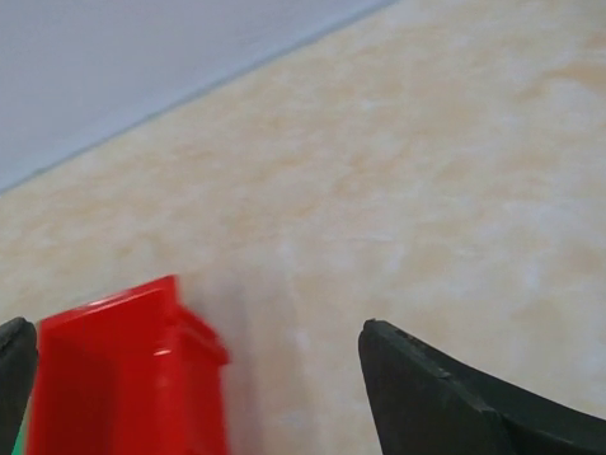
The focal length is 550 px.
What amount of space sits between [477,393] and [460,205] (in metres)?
0.312

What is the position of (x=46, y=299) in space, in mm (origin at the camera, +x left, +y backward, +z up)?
(246, -494, -69)

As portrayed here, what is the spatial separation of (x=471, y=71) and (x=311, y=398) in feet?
0.908

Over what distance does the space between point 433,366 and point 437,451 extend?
1.6 centimetres

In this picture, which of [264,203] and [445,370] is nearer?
[445,370]

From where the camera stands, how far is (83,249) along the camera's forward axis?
1.670ft

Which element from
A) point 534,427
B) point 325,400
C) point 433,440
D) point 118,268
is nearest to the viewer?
point 534,427

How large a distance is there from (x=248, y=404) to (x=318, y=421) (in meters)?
0.051

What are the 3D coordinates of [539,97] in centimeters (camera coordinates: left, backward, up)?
(-16.2, -41.8, 9.0)

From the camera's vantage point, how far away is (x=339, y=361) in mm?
366

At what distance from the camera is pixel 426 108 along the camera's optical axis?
450 millimetres

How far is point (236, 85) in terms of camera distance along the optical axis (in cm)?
54.7

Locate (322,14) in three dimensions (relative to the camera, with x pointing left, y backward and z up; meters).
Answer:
(-0.016, -0.551, 0.206)

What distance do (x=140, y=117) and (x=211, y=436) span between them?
14.52 inches

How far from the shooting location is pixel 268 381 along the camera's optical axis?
1.231ft

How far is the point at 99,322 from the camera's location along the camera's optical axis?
37.1 centimetres

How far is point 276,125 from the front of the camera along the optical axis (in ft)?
1.639

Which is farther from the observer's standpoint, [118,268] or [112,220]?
[112,220]

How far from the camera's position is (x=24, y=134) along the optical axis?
1.961ft

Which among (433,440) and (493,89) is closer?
(433,440)

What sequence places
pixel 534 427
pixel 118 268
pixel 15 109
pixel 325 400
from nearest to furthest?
pixel 534 427 < pixel 325 400 < pixel 118 268 < pixel 15 109

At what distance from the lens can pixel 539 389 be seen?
0.321m

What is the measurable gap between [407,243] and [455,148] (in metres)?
0.083
